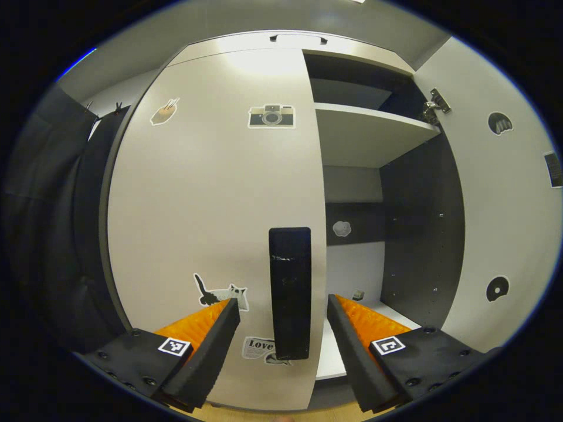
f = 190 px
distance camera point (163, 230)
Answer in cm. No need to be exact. 16cm from the camera.
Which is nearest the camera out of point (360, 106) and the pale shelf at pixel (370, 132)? The pale shelf at pixel (370, 132) is in front.
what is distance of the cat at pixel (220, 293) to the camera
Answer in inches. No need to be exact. It's 6in away.
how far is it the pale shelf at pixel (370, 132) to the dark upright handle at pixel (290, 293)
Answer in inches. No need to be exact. Around 13in.
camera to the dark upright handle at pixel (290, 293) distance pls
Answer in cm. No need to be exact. Its depth is about 13cm.
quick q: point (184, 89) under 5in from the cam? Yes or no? No
